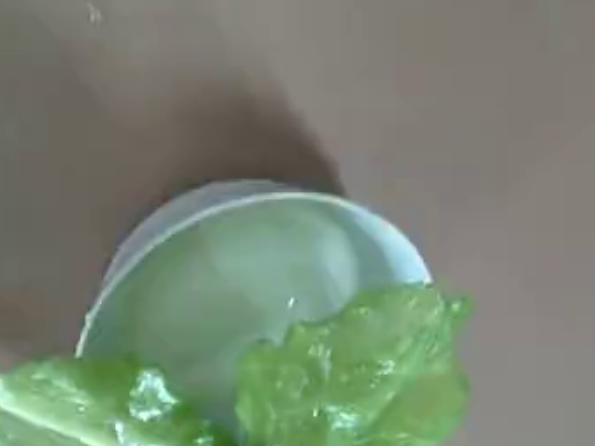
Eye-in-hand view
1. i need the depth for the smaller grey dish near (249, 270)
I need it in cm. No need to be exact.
Somewhere near 23cm.
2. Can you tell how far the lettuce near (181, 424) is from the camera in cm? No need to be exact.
16cm, roughly.
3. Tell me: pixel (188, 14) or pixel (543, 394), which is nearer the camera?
Pixel (188, 14), I think.
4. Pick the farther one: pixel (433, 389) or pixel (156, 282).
Pixel (156, 282) is the farther one.
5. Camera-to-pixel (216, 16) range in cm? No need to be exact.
Pixel (216, 16) sits about 21cm away.
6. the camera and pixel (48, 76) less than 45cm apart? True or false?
True
